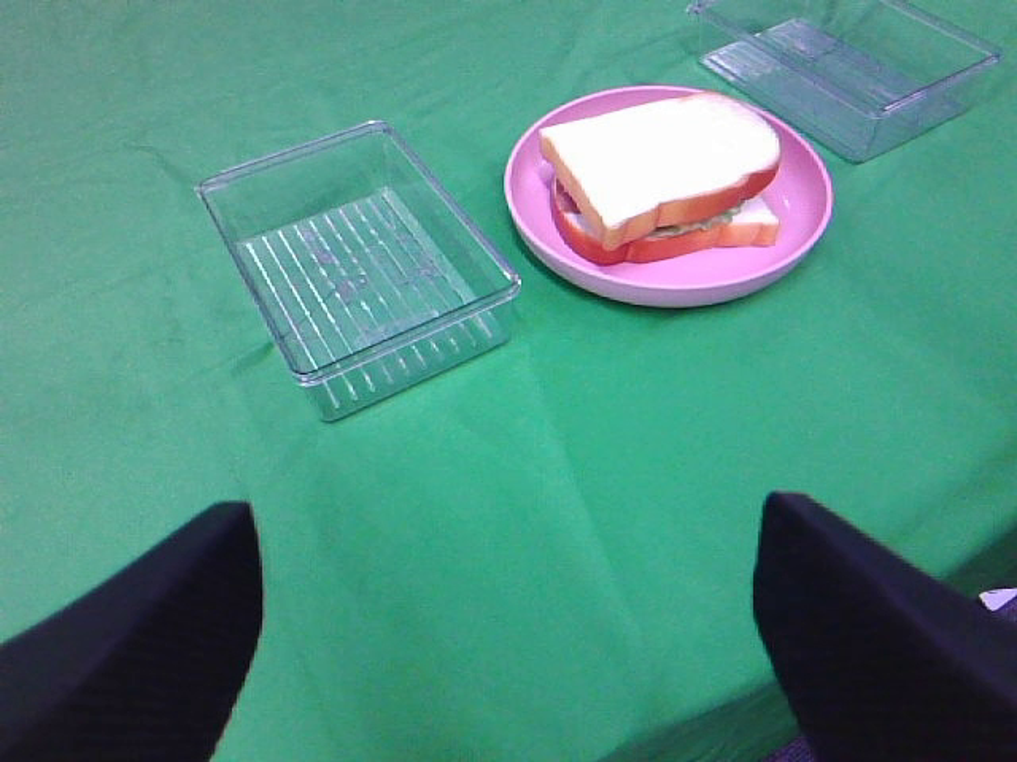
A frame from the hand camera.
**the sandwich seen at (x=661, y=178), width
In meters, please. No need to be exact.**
0.14

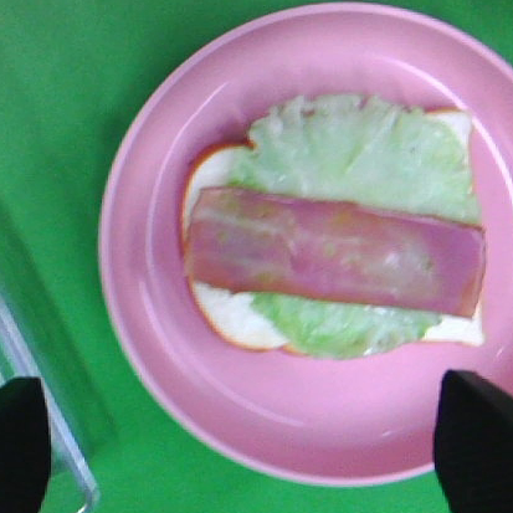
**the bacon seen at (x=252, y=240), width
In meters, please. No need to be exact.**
0.04

